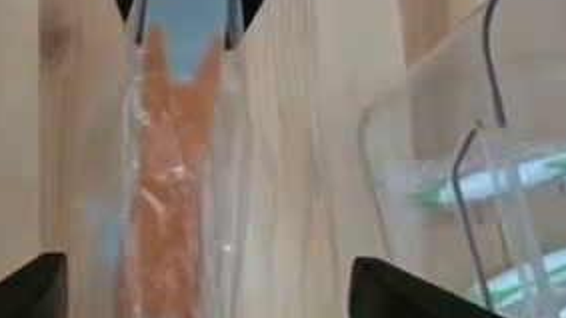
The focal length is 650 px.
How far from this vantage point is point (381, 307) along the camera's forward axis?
0.097m

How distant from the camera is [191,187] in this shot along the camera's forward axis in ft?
0.337

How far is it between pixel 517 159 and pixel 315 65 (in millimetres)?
110

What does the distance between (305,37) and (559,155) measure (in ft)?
0.458

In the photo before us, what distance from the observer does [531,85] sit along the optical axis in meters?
0.355

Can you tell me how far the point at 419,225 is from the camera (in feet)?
1.043

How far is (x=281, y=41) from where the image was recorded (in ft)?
1.028

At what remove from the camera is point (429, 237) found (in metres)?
0.319

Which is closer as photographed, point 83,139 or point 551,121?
point 83,139

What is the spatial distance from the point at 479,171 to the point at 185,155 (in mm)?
257

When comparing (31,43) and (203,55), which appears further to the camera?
(31,43)

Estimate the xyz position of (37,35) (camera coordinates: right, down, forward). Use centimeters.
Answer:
(-10.8, -5.5, 27.3)

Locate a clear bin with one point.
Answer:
(471, 149)

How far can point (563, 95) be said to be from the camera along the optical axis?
0.360m

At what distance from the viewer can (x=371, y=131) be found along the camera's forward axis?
0.320 m

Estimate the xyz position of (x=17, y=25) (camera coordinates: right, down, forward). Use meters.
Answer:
(-0.117, -0.060, 0.271)

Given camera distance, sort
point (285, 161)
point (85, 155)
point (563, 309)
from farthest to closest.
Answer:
point (563, 309) > point (285, 161) > point (85, 155)

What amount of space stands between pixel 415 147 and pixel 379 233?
4.6cm
